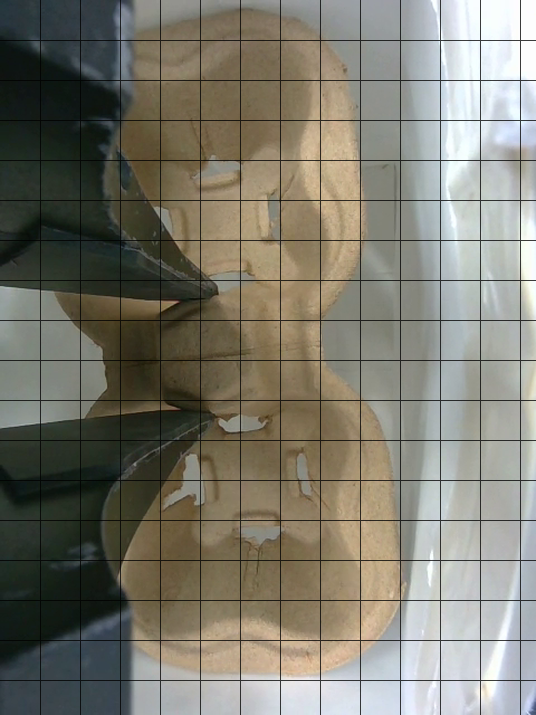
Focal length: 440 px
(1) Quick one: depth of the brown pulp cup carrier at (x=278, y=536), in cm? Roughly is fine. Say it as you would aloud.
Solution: eighteen centimetres
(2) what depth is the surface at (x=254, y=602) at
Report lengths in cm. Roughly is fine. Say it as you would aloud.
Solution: fifteen centimetres
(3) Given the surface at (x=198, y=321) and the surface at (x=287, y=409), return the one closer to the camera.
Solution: the surface at (x=198, y=321)
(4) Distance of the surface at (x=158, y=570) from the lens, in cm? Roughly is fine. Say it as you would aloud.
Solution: sixteen centimetres
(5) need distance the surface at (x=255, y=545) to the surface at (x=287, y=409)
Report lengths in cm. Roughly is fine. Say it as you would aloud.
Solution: six centimetres
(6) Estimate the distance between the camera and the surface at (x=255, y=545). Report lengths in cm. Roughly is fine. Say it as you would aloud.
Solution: eighteen centimetres
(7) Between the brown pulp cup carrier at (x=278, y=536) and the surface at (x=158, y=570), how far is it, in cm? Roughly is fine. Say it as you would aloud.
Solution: five centimetres
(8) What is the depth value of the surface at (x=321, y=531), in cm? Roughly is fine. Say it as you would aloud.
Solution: seventeen centimetres
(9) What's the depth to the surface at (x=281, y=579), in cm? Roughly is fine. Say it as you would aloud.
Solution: sixteen centimetres
